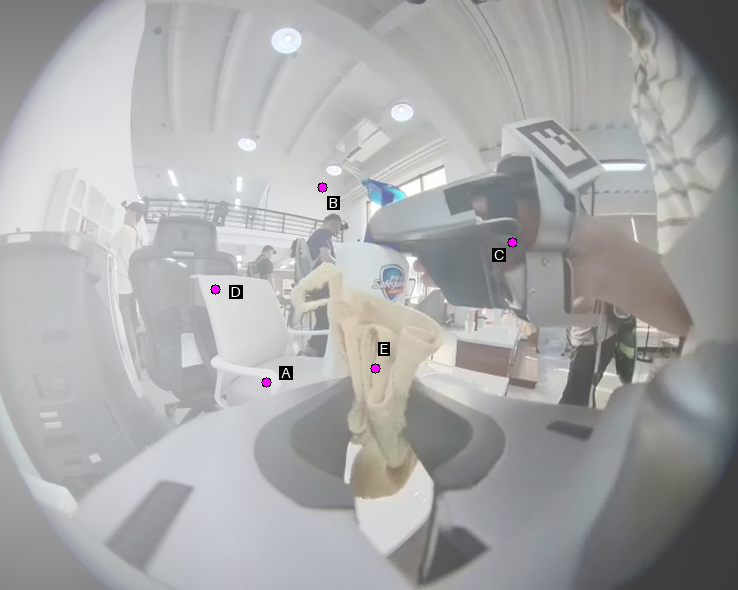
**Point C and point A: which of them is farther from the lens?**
point A

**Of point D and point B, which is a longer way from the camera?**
point B

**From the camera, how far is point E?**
94 mm

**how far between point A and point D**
464 mm

